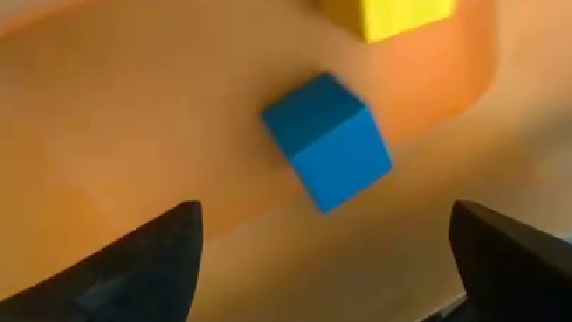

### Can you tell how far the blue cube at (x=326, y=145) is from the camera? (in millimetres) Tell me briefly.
141 mm, roughly.

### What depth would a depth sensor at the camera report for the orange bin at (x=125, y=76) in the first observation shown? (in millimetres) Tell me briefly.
Close to 137 mm.

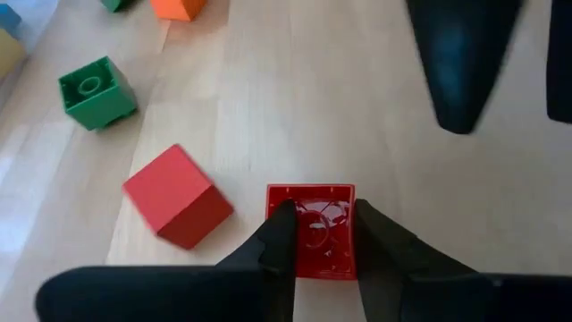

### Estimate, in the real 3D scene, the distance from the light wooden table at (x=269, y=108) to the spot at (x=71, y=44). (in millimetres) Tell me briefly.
About 183 mm.

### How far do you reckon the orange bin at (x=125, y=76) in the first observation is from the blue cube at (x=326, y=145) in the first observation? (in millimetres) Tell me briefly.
It comes to 65 mm.

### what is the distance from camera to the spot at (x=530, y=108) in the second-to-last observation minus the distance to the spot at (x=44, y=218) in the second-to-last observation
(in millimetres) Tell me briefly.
The gap is 54 mm.

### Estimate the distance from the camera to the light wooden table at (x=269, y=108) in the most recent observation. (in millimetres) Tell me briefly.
Its depth is about 169 mm.

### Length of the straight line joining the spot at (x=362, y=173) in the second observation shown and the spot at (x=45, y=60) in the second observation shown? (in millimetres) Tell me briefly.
approx 254 mm

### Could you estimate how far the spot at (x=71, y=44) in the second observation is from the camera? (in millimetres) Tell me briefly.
Its depth is about 228 mm.

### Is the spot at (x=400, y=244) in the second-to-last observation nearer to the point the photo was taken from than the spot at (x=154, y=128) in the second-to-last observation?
no

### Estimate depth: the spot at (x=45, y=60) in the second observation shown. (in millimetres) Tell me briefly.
Roughly 222 mm from the viewpoint.

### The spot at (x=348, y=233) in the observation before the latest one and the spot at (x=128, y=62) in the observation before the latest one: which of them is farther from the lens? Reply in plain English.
The spot at (x=348, y=233) in the observation before the latest one.

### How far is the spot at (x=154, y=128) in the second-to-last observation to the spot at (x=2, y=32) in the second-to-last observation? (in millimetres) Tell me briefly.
Around 50 mm, point to point.

